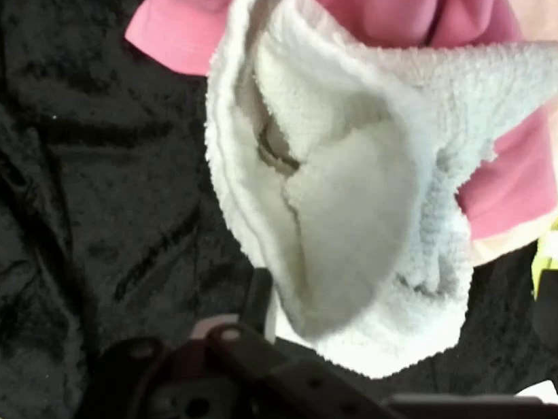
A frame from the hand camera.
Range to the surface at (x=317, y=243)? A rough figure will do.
163 mm

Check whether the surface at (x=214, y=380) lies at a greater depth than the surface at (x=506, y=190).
No

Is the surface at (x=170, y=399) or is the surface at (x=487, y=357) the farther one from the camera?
The surface at (x=487, y=357)

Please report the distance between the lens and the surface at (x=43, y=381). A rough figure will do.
343 mm

